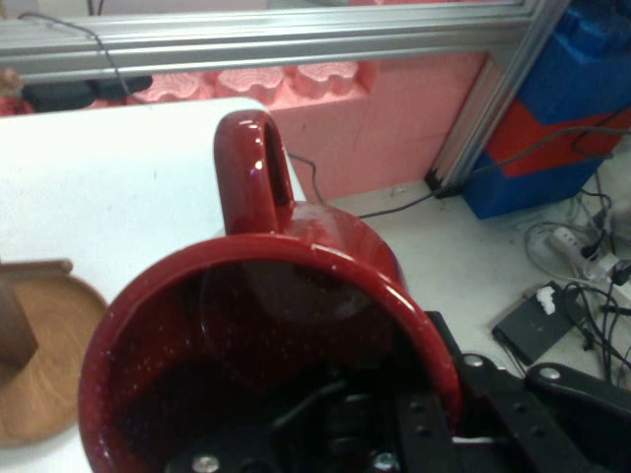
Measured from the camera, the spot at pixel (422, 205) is one hundred forty-five centimetres away.
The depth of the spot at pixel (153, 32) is eighty-three centimetres.
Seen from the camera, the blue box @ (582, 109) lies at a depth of one hundred nineteen centimetres.
